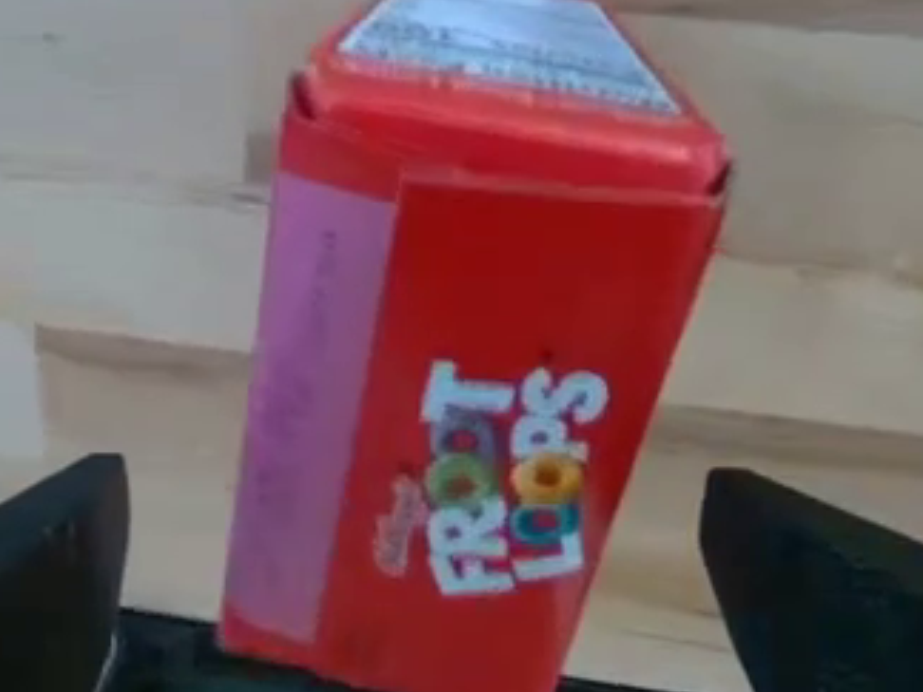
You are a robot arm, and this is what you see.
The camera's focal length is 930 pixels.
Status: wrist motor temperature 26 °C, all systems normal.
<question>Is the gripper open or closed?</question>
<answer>The gripper is open, with its two fingers spread wide apart.</answer>
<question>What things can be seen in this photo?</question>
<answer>A red Froot Loops box, two dark gripper fingers, a light wooden surface and a dark strip along the bottom.</answer>
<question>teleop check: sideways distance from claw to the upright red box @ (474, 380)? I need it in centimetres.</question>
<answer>0.3 right</answer>
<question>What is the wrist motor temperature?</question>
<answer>The wrist motor temperature is 26 °C.</answer>
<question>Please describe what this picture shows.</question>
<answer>A red Kellogg's Froot Loops box with a pink panel on its side stands between two dark gripper fingers, in front of a light wooden surface.</answer>
